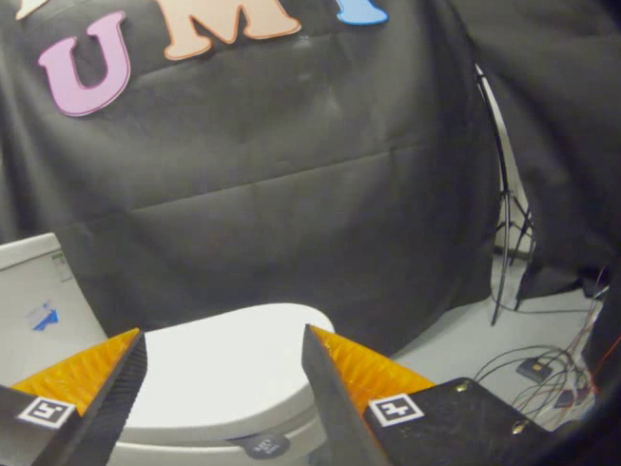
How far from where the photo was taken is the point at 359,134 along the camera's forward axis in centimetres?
70.8

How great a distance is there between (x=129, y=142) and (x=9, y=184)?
38.0 cm

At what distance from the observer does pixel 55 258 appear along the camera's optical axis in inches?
17.80

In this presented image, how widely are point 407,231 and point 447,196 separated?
0.164 metres

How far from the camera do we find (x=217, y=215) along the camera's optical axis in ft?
2.288

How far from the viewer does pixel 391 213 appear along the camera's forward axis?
0.764m

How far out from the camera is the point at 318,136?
694mm

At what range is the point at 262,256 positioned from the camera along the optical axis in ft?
2.407

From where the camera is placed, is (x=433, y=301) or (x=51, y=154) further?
(x=433, y=301)

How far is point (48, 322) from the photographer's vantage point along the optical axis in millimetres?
359

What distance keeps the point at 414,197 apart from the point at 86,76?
3.085ft

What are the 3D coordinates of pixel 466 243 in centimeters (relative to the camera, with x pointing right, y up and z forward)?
(48.0, -4.3, 86.4)

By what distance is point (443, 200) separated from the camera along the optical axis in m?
0.795

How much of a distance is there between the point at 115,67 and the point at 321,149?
1.904 feet

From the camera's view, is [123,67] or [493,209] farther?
[493,209]

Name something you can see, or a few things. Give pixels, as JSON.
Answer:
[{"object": "bowl", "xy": [203, 461]}, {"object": "thin tripod stand", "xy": [508, 242]}, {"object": "small box", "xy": [534, 368]}]

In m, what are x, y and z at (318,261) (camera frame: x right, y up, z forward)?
(0.020, -0.078, 0.757)

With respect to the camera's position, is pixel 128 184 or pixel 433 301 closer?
pixel 128 184
